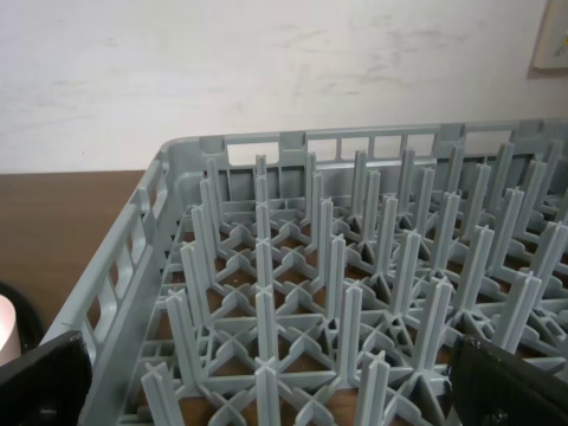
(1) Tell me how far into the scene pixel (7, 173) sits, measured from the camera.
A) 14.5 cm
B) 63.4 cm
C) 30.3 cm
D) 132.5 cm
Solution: B
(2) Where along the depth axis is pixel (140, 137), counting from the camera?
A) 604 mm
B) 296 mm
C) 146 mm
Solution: A
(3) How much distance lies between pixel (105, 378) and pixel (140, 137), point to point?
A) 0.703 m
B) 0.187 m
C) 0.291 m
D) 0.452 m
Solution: D
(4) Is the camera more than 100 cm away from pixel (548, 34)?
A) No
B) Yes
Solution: A
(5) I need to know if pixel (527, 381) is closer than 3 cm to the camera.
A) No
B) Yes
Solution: A
